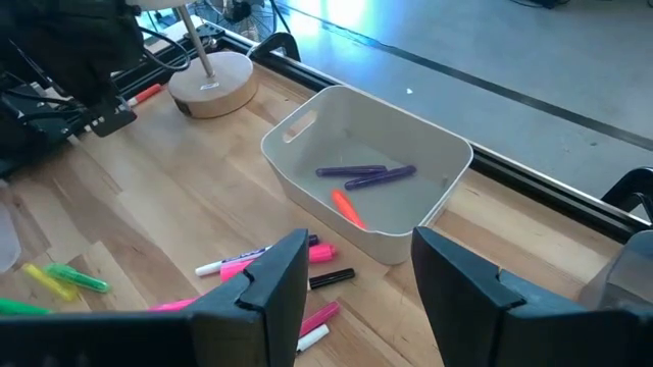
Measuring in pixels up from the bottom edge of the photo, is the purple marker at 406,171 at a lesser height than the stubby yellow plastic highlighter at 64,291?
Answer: no
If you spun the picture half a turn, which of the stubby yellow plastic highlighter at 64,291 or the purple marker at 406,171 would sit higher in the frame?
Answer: the stubby yellow plastic highlighter
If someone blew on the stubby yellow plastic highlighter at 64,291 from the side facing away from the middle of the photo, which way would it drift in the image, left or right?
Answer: right
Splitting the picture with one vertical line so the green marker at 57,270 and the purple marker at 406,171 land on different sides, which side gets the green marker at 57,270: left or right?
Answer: left
